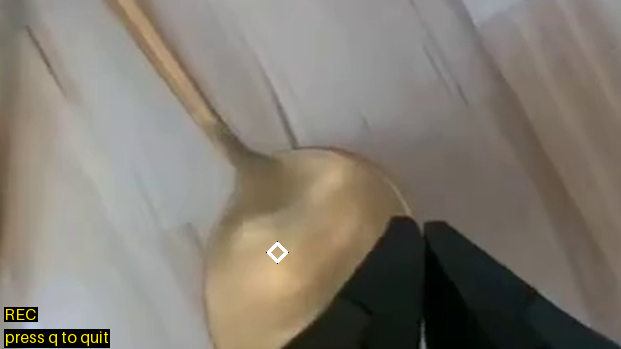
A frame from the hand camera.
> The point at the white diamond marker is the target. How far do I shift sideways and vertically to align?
The move is 2.9 cm to the left and 0.5 cm down.
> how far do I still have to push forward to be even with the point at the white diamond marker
Something like 0.6 cm.
